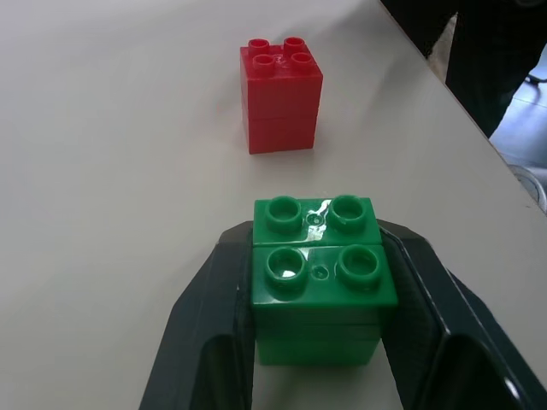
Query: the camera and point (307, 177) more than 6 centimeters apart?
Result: Yes.
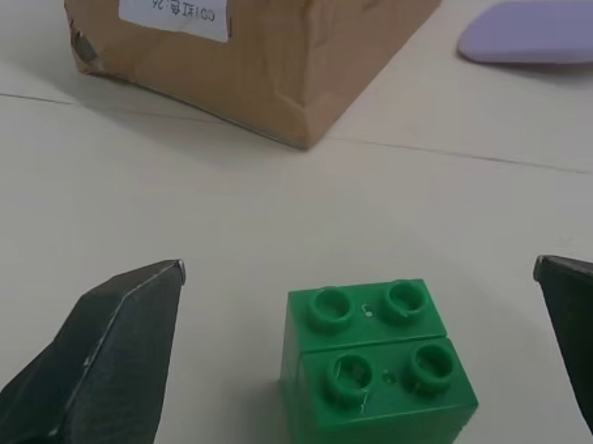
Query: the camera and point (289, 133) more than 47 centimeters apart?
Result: No.
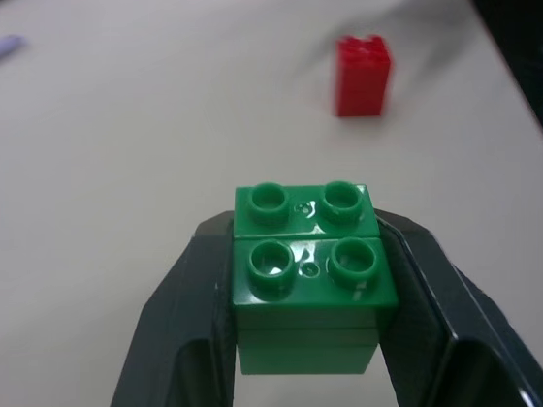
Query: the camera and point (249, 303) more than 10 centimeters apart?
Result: No.
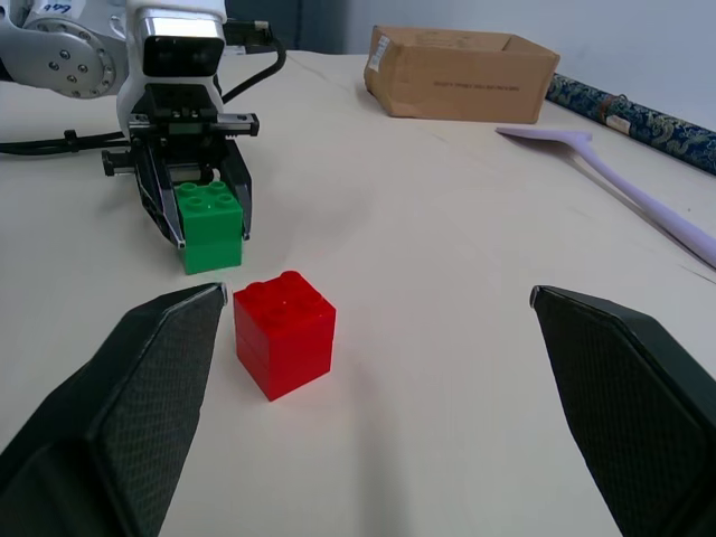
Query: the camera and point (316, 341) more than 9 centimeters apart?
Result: Yes.
